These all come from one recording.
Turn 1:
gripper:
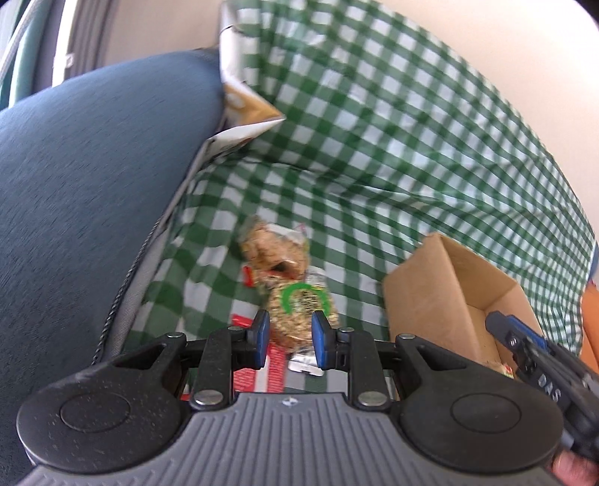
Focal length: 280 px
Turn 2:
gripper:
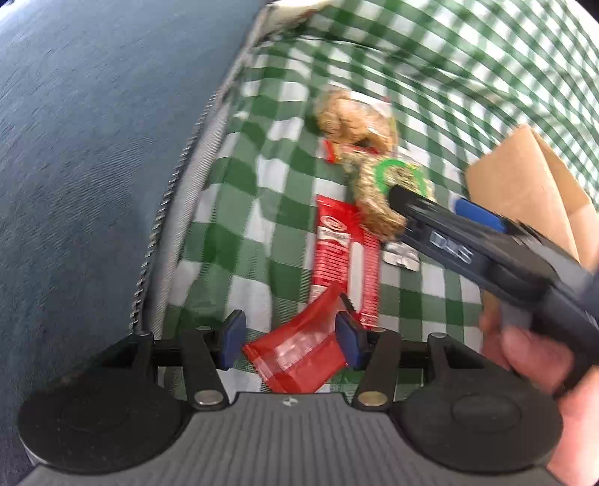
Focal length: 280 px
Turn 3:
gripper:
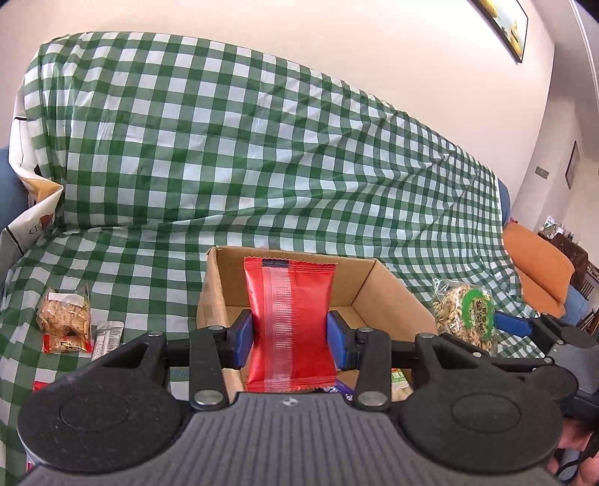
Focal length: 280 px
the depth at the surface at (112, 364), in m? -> 0.068
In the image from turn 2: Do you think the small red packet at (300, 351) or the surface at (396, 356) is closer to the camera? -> surface at (396, 356)
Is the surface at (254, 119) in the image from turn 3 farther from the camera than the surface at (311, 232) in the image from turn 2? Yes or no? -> Yes.
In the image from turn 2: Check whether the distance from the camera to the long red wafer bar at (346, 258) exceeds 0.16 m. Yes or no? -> Yes.
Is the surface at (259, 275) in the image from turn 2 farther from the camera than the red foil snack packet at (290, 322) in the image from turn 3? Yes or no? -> Yes.
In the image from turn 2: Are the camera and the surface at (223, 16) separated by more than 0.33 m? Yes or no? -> No.
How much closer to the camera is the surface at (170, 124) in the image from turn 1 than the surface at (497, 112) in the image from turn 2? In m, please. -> 0.171
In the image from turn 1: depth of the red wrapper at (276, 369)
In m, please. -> 0.259
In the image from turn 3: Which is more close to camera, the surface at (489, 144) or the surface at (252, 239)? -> surface at (252, 239)
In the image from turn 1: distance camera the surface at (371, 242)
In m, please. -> 0.509
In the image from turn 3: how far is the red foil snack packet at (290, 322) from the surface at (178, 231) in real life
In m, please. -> 0.447
